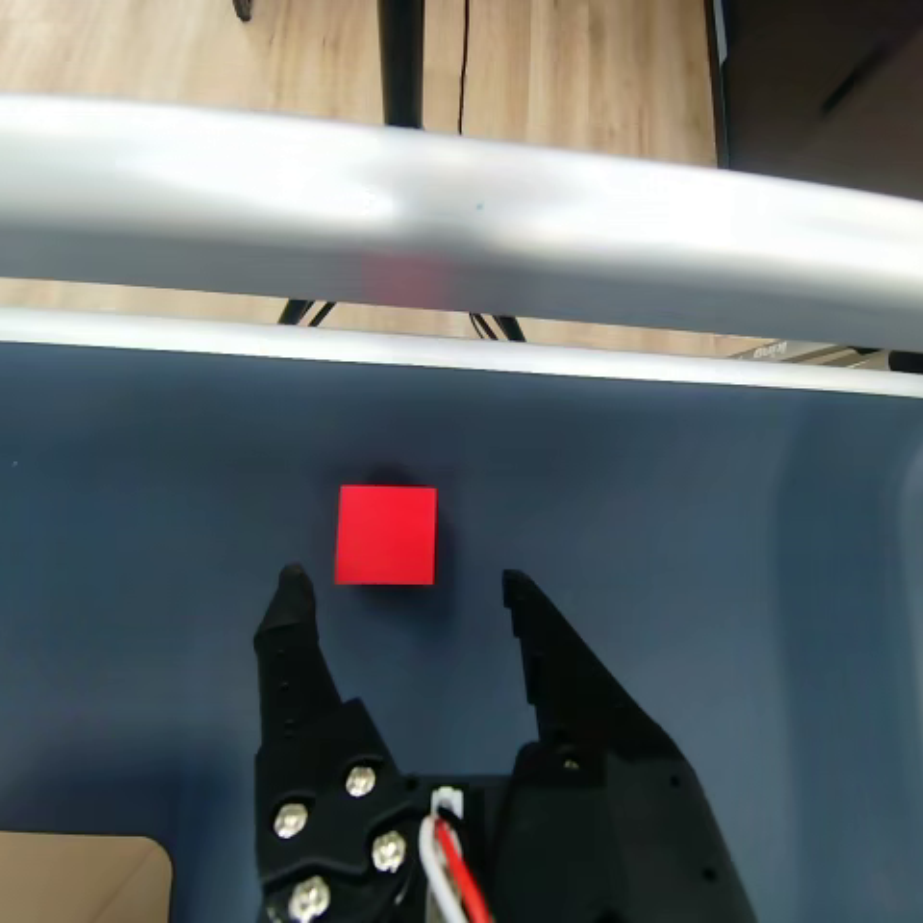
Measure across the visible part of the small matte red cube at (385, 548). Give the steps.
Actual span ≈ 3.0 cm
Endpoints: (384, 583), (387, 486)
Apparent span = √((387 - 384)² + (583 - 486)²) = 97 px
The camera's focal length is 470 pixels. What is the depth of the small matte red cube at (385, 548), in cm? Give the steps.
Distance = focal length × actual span / apparent span = 470 × 3.0 / 97 = 14.5 cm
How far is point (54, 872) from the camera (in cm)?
14.4
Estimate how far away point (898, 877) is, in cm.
18.4
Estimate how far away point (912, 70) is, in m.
0.71
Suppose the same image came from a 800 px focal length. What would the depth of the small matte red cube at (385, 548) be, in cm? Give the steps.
Distance = focal length × actual span / apparent span = 800 × 3.0 / 97 = 24.7 cm
